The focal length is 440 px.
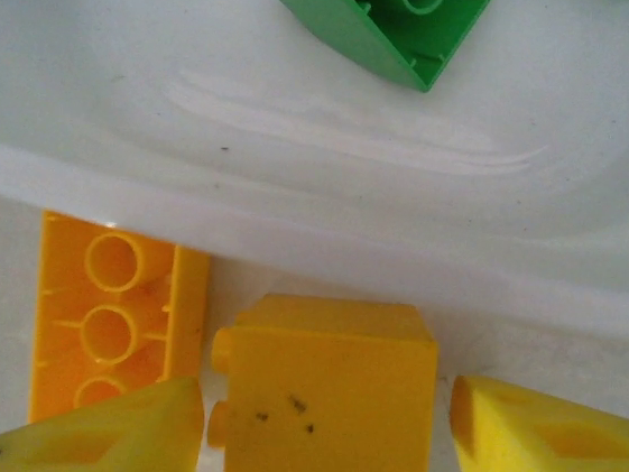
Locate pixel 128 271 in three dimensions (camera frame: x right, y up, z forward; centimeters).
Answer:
(-4.1, -0.8, 9.7)

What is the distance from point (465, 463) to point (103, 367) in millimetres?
80

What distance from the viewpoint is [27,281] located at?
4.68 inches

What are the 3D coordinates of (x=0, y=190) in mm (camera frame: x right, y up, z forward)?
(-34, 5, 48)

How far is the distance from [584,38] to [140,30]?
105mm

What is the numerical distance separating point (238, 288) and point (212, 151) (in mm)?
35

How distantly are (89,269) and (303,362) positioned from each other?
5.0cm

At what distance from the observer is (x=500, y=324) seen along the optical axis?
0.355 feet

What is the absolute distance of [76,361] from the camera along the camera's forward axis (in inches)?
3.85

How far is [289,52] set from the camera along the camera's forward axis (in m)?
0.106

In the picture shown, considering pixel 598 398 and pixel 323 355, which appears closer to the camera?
pixel 323 355

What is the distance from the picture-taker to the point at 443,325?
10.9cm

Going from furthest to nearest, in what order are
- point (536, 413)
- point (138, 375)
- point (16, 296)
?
point (16, 296) → point (138, 375) → point (536, 413)

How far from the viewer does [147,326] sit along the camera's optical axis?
97 millimetres

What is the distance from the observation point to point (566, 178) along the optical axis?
0.329ft

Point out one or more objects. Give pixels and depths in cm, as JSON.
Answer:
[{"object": "green lego", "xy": [397, 14], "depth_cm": 8.9}, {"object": "square yellow lego", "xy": [322, 406], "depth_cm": 8.1}, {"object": "white tub", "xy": [358, 187], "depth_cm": 10.8}, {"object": "long orange lego", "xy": [105, 316], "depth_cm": 9.7}]

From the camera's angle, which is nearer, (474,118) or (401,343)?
(401,343)

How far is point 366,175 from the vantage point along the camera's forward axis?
0.107 meters
